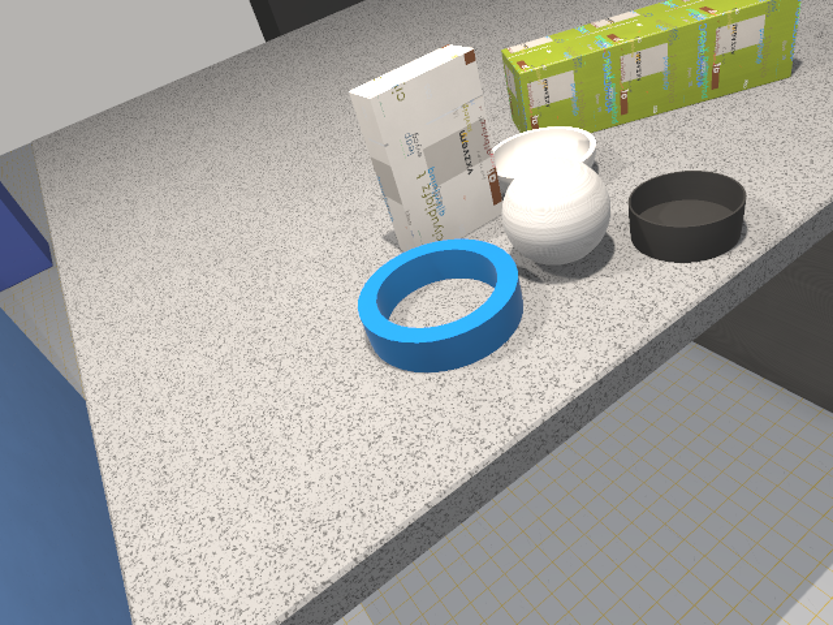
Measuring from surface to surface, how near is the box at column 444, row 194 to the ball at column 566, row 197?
4.1 cm
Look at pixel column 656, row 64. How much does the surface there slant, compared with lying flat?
90 degrees
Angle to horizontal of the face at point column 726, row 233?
88 degrees
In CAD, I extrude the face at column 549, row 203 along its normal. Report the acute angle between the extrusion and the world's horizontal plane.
40 degrees
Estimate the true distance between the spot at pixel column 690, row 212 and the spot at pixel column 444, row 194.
16.2 cm
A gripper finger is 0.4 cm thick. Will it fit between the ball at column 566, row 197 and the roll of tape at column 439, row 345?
yes
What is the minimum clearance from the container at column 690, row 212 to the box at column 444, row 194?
9.7 cm
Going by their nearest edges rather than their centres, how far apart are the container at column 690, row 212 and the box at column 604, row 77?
14.3 cm
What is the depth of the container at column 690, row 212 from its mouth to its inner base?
2.1 cm
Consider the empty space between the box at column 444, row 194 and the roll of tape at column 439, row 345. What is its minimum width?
1.6 cm
